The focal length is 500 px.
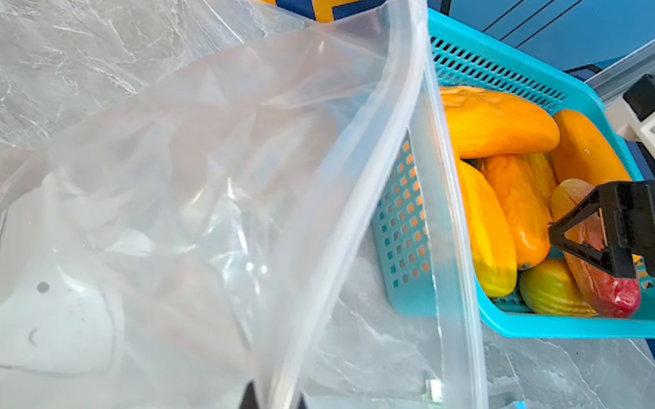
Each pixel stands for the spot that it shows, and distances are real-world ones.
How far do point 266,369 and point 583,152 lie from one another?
53.2 cm

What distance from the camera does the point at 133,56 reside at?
0.357 meters

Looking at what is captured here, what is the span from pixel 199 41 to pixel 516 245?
1.108ft

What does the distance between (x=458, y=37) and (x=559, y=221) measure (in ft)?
0.597

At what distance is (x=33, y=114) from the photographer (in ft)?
0.972

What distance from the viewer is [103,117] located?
0.323 metres

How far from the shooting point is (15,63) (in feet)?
0.981

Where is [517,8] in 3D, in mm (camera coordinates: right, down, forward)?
(228, -226, 608)

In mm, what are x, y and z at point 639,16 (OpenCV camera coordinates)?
(401, -233, 667)

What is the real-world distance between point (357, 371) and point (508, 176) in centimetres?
24.7

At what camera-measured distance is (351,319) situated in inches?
15.76

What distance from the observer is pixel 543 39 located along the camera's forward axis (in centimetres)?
67.4

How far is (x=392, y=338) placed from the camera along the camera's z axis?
0.418 metres

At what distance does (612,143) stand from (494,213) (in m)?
0.217

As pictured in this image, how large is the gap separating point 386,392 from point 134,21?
0.328 m

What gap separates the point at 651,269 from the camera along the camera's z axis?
397 millimetres

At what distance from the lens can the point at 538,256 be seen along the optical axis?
0.504 metres

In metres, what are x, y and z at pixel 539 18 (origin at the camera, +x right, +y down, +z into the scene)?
(0.264, -0.222, 0.633)
